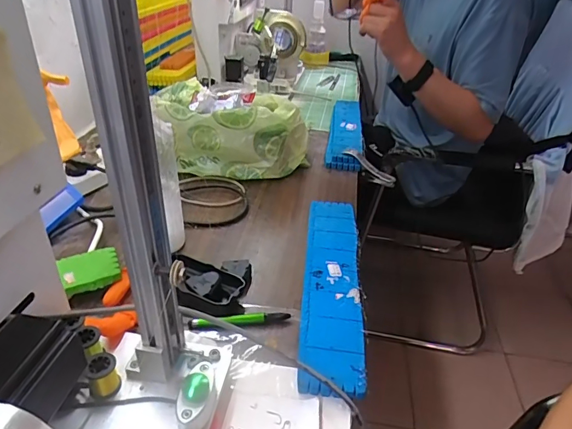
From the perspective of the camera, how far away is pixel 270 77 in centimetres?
110.2

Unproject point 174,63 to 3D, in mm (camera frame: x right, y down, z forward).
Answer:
(-311, -421, 1189)

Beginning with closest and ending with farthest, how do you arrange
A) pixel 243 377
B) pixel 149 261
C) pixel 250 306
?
1. pixel 149 261
2. pixel 243 377
3. pixel 250 306

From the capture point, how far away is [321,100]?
1.165m

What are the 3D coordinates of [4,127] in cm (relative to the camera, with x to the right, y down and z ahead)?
(-18.1, -5.6, 27.3)

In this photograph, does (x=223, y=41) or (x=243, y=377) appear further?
(x=223, y=41)

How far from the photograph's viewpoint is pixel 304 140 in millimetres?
843

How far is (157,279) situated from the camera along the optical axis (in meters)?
0.346

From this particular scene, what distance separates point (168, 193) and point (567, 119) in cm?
82.7

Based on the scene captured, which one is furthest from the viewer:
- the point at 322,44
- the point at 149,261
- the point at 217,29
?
the point at 322,44

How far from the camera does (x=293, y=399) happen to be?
412mm

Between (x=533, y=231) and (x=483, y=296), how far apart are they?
1.374 ft

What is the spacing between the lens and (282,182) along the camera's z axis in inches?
31.02

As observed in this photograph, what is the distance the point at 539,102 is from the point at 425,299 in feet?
2.506

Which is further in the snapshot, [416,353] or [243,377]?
[416,353]

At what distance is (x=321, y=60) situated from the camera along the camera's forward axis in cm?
139.3

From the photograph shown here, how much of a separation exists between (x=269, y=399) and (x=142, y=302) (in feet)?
0.519

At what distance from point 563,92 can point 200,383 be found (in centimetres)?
95.3

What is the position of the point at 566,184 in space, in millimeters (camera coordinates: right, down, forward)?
(647, -69, 981)

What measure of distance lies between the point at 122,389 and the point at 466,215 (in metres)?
0.900

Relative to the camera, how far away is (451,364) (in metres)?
1.255

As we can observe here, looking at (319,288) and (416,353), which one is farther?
(416,353)

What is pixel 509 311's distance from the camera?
4.397 ft
